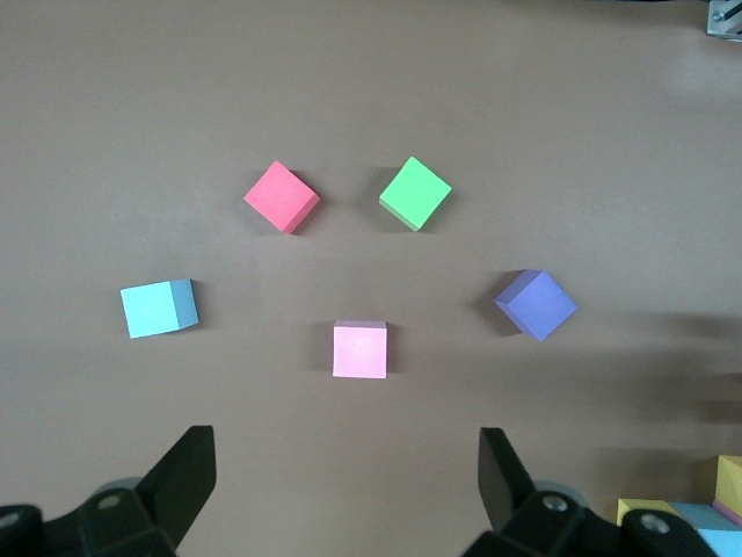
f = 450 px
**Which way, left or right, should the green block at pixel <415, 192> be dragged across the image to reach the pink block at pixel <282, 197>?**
left

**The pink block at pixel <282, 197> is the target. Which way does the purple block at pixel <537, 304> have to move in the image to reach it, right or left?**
left

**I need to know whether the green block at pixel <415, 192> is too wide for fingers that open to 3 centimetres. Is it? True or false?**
true

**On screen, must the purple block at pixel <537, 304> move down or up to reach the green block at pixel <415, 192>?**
up

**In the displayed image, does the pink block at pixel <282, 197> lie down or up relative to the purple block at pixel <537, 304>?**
up

